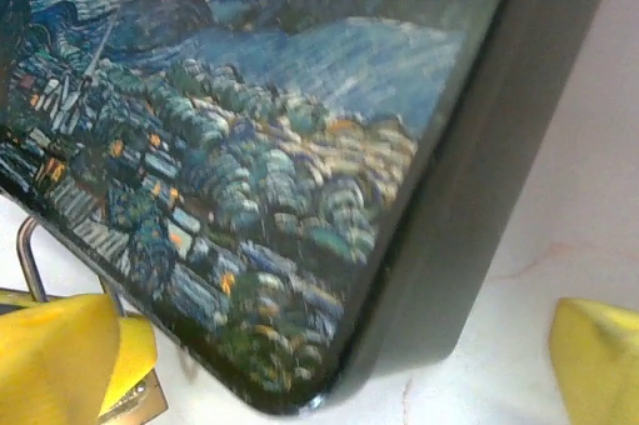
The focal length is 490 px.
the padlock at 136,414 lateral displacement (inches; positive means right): -2.6
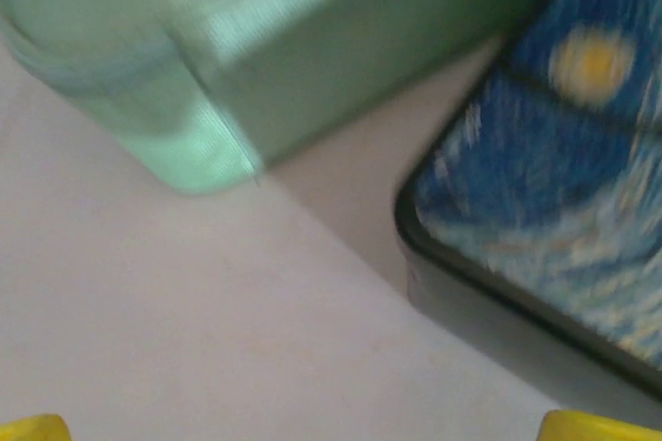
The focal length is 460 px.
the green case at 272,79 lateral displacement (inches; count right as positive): -0.4
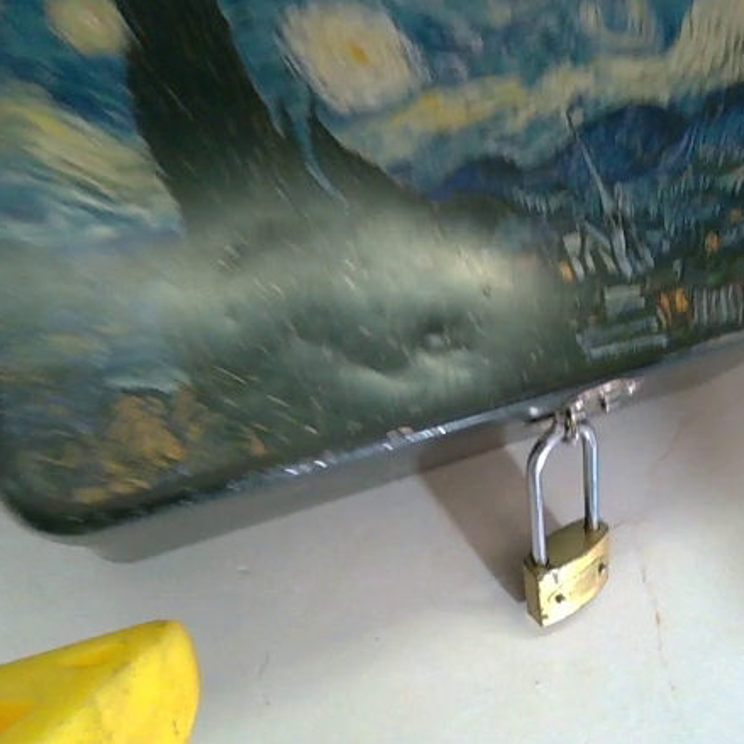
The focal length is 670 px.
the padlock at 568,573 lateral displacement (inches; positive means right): 1.1
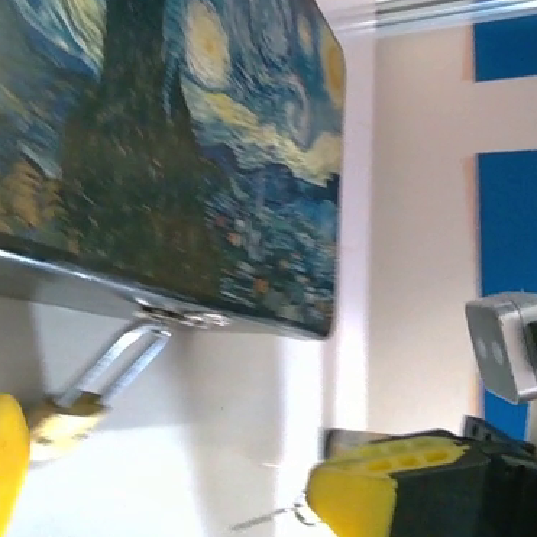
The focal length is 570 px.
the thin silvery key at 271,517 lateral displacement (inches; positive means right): -1.0
